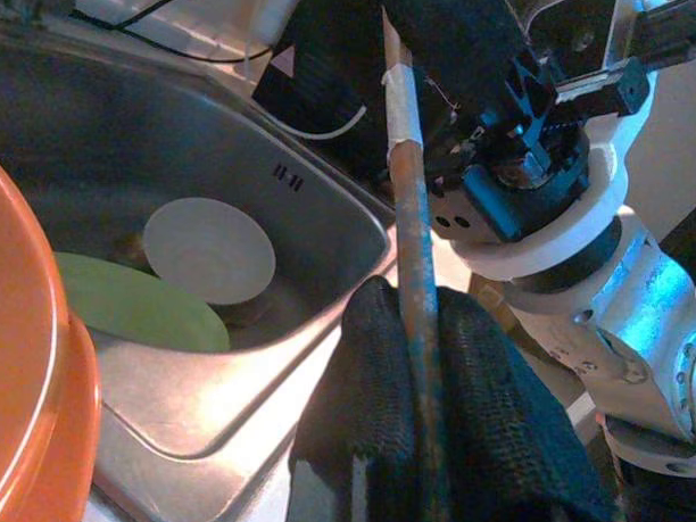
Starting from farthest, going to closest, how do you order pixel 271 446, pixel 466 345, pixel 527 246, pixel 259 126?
pixel 259 126
pixel 271 446
pixel 527 246
pixel 466 345

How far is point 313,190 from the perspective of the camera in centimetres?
61.6

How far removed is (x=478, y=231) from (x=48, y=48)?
451mm

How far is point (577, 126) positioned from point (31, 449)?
169 mm

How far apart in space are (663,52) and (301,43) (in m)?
0.555

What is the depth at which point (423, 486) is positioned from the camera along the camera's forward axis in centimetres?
6.5

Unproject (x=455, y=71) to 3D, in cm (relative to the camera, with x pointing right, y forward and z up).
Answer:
(2.7, 11.3, 4.7)

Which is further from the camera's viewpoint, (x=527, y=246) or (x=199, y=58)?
(x=199, y=58)

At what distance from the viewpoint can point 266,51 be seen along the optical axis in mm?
689

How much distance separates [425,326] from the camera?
0.080 m

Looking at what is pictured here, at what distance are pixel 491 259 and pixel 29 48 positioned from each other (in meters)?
0.445

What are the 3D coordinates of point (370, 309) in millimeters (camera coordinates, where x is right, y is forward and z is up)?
(4, 83, -9)

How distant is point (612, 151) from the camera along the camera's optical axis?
151 mm

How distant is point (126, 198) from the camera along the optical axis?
1.901 feet

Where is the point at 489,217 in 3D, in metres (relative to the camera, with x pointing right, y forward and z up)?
(0.043, 0.138, 0.013)

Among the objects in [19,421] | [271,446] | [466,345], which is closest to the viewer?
[466,345]

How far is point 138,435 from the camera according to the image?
0.164m

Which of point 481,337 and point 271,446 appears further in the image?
point 271,446

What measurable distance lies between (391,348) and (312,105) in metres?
0.627

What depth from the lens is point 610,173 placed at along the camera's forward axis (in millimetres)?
146

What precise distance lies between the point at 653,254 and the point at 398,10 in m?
0.139

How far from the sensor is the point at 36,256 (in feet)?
0.426

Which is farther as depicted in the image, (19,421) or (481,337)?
(19,421)
